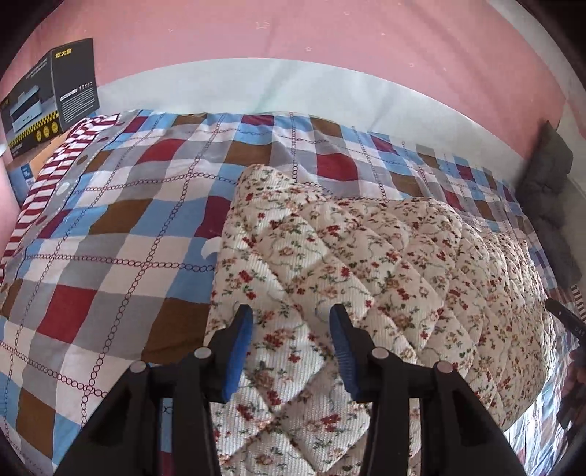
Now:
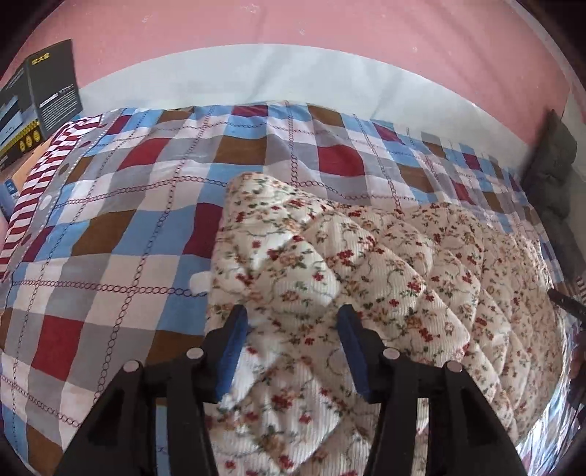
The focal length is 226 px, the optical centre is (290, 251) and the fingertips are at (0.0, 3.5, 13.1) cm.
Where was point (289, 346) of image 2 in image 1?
[284, 294]
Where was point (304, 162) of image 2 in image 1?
[304, 167]
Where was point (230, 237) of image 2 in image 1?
[239, 212]
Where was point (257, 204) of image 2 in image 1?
[264, 188]
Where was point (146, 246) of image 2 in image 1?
[161, 229]
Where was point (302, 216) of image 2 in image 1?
[299, 200]
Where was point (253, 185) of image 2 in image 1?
[261, 174]
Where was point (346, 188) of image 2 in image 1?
[340, 190]
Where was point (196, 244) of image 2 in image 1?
[206, 229]
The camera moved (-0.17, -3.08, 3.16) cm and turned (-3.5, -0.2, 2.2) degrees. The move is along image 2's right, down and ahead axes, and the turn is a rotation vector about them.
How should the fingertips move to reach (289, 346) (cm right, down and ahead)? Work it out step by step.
Match in image 1: (284, 294)
Lens distortion: small
Without the rotation = (284, 294) rotated by (3.5, 0.2, -2.2) degrees = (286, 280)
Parallax in y = 280 - 346 = -66 px
Pixels from centre = 280 - 251 = 29 px
Depth = (focal length * move down - pixels from centre * move ahead) / parallax = (226 * (-3.08) - 29 * 3.16) / (-66) = (-696.08 - 91.64) / (-66) = -787.72 / (-66) = 11.9 cm
Right of the camera: about 0.0 cm
Down from the camera: about 5.3 cm
From the fingertips = (right, down, depth) - fingertips = (0.0, 5.3, 11.9) - (0.0, 3.5, 13.1) = (0.0, 1.8, -1.2) cm
Is that point where the fingertips would close? maybe
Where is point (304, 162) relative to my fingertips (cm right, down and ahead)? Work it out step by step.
Match in image 1: (304, 167)
Lens distortion: small
Without the rotation = (304, 167) rotated by (3.5, 0.2, -2.2) degrees = (302, 150)
Parallax in y = 150 - 162 = -12 px
Pixels from centre = 150 - 251 = -101 px
Depth = (focal length * move down - pixels from centre * move ahead) / parallax = (226 * (-3.08) - (-101) * 3.16) / (-12) = (-696.08 - (-319.16)) / (-12) = -376.92 / (-12) = 31.4 cm
Right of the camera: about 2.2 cm
Down from the camera: about -13.2 cm
From the fingertips = (right, down, depth) - fingertips = (2.2, -13.2, 31.4) - (0.0, 3.5, 13.1) = (2.2, -16.7, 18.3) cm
Is that point where the fingertips would close? no
